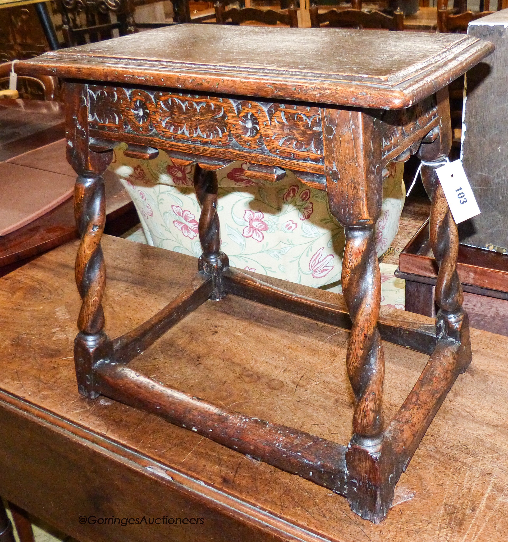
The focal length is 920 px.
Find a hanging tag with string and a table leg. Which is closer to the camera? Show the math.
Hanging tag with string: at (454, 188), depth: about 107.8 cm
Table leg: at (360, 291), depth: about 93.7 cm
Comparison: 93.7 < 107.8
Closer to the camera: table leg
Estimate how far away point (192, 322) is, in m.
1.371
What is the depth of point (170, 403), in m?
1.118
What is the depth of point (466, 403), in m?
1.140
